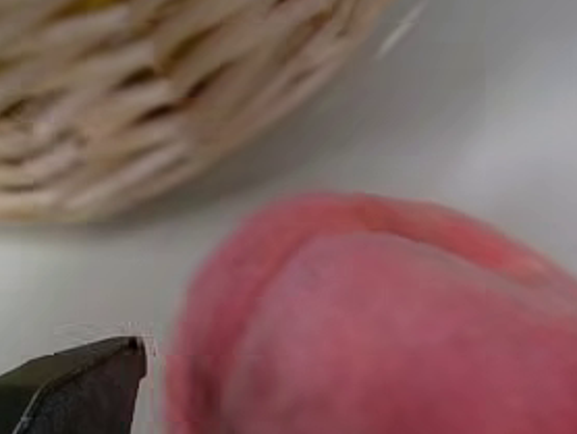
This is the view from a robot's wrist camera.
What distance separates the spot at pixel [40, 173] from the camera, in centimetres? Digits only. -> 15.9
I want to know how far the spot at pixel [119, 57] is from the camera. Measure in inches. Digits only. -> 5.7
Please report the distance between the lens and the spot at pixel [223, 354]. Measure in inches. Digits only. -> 3.6
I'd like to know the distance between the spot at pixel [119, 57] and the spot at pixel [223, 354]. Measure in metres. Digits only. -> 0.071
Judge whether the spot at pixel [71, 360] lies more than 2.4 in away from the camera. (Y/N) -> Y
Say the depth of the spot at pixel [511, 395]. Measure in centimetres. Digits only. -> 8.6
